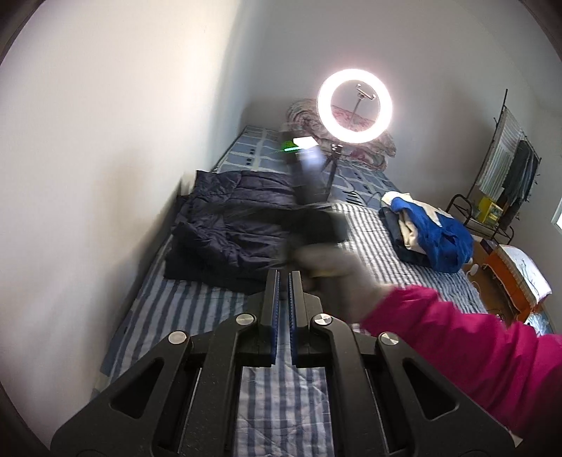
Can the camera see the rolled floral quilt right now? yes
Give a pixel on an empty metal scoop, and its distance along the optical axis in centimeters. no empty metal scoop visible
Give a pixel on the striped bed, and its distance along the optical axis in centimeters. 197,309, 30.6 cm
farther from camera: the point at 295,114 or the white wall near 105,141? the point at 295,114
